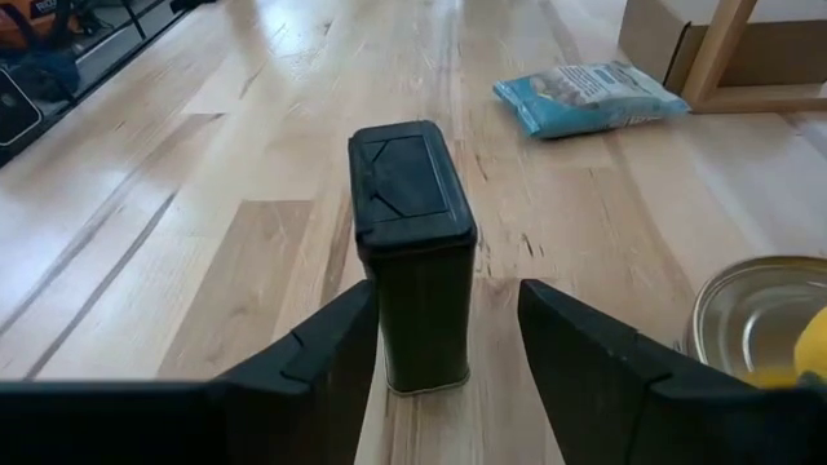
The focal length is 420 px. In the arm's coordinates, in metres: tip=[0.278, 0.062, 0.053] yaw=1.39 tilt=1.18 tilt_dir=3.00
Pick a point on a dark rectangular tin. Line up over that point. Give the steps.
Dark rectangular tin: pixel (414, 258)
Going straight down, the gripper lands at: (454, 417)
Gap right in the picture ≈ -0.009 m
Gap up in the picture ≈ 0.005 m
Picture right, in the arm's axes = (cos(yaw), sin(yaw)) = (cos(1.39), sin(1.39)) = (0.180, 0.984)
Picture up, in the arm's axes = (-sin(yaw), cos(yaw)) = (-0.984, 0.180)
Move = gap right · picture right + gap up · picture up = -0.009 · (0.180, 0.984) + 0.005 · (-0.984, 0.180) = (-0.007, -0.008) m
New position = tip + move = (0.278, 0.062) + (-0.007, -0.008) = (0.271, 0.054) m
Distance to move = √((-0.007)² + (-0.008)²) = 0.011 m
Lined up before moving (within 0.02 m)? 0.011 < 0.02, so yes
